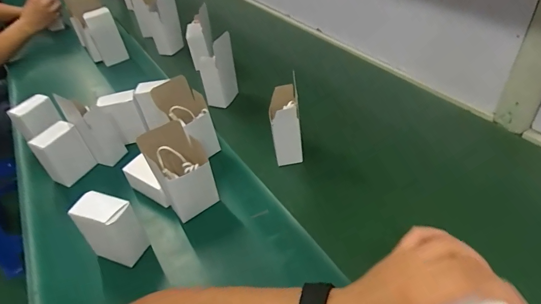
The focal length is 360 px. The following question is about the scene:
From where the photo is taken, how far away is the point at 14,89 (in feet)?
3.317

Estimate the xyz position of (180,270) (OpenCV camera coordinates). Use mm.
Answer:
(-122, 159, 479)

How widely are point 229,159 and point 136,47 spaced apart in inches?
24.97

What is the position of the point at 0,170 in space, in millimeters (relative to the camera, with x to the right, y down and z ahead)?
(-940, 65, 1238)

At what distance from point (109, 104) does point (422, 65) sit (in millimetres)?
788

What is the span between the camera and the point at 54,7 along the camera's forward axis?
123.1 centimetres

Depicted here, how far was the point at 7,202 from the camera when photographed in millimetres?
1291

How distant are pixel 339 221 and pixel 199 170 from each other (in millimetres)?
335

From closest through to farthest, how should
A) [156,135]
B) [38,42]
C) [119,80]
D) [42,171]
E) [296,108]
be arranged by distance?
[156,135] < [296,108] < [42,171] < [119,80] < [38,42]

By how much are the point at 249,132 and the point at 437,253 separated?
1.611 ft

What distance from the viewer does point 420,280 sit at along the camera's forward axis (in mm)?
266

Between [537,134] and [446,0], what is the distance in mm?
424

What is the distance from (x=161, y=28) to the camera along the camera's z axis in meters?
1.055

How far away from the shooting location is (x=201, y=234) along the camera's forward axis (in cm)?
51.3

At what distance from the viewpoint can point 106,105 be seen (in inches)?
24.67

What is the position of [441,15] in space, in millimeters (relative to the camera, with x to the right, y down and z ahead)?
(420, -335, 874)

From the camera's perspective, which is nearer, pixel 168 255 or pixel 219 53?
pixel 168 255

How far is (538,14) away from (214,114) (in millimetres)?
570

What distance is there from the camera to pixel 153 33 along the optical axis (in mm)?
1085

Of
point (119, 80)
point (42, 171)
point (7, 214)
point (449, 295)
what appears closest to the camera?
point (449, 295)

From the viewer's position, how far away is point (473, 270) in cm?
25.1

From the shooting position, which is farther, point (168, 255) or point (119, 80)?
point (119, 80)

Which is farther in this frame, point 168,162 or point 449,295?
point 168,162
